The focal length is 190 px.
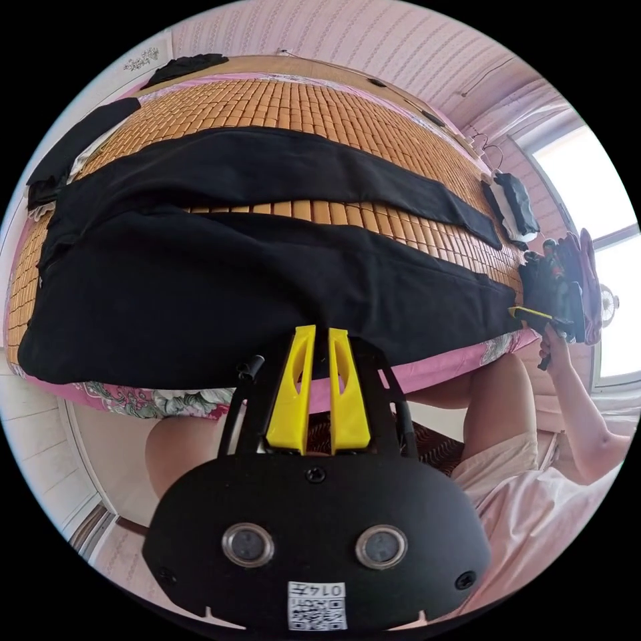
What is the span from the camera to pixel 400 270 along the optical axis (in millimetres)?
236

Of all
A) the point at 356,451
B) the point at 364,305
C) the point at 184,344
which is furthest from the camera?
the point at 364,305

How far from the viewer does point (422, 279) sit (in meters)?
0.249

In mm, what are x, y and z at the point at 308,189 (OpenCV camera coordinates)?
(-20, -187, 214)

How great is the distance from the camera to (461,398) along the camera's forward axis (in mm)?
476

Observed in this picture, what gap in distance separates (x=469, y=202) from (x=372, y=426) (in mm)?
713

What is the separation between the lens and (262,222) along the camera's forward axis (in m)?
0.186

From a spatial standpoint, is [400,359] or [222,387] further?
[400,359]

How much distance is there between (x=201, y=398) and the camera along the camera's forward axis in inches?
6.68

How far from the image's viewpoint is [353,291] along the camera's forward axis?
20.4 centimetres

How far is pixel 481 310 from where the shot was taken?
11.72 inches

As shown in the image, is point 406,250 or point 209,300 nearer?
point 209,300

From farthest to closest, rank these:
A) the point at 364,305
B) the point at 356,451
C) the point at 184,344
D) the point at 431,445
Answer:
the point at 431,445 > the point at 364,305 > the point at 184,344 > the point at 356,451

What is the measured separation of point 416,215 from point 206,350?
15.35 inches

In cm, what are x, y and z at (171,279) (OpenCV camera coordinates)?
(-14.6, -4.6, 14.4)

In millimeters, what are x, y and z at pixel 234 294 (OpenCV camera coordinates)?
(-86, -31, 168)

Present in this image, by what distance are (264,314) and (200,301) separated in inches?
2.49

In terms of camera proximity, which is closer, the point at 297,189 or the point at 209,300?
the point at 209,300

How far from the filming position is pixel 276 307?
0.587 ft

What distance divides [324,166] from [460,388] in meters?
0.668

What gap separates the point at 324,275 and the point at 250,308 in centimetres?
8.2

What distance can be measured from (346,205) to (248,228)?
0.153m

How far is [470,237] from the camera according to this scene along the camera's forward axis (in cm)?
35.3
